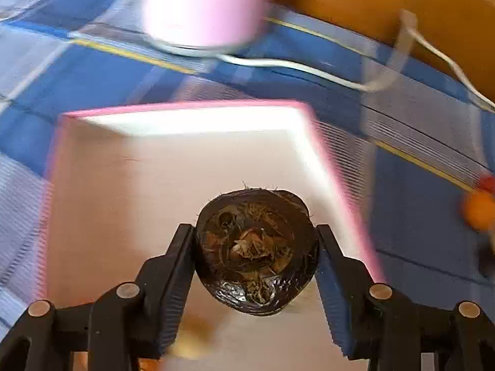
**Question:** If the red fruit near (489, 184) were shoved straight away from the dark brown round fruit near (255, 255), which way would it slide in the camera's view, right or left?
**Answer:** right

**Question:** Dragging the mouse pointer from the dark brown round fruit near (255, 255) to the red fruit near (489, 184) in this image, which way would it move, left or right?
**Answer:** right

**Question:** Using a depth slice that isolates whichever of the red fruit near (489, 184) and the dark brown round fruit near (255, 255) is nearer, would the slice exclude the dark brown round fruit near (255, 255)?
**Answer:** no

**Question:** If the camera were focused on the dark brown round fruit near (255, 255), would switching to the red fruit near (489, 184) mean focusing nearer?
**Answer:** no

